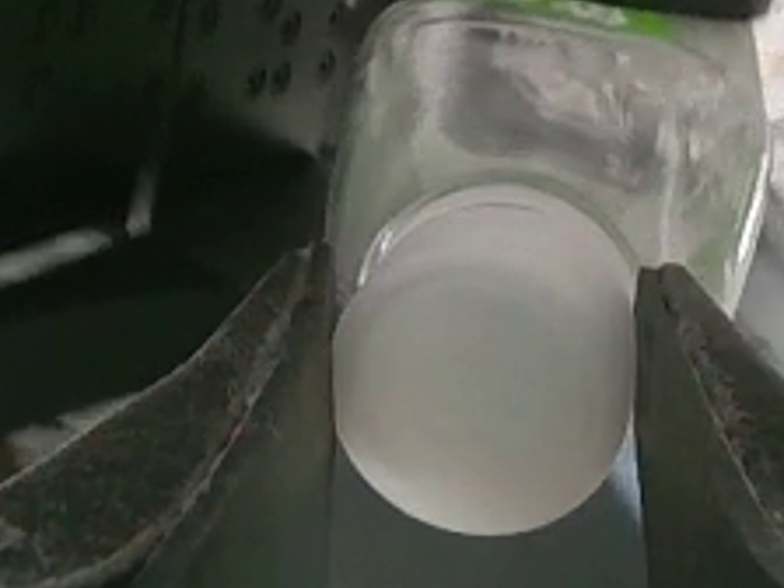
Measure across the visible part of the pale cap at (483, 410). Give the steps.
Physical size ≈ 3.6 cm
Opposite edges: (483, 190), (483, 533)
Size in the image = 533 − 190 = 343 px
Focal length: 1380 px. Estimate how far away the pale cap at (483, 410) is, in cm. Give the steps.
Depth = focal length × physical size / size in the image = 1380 × 3.6 / 343 = 14.5 cm
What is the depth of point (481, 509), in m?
0.145
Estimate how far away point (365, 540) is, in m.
0.689
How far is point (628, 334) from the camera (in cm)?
14.5
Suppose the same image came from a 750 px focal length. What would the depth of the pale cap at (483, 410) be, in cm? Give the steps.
Depth = focal length × physical size / size in the image = 750 × 3.6 / 343 = 7.9 cm
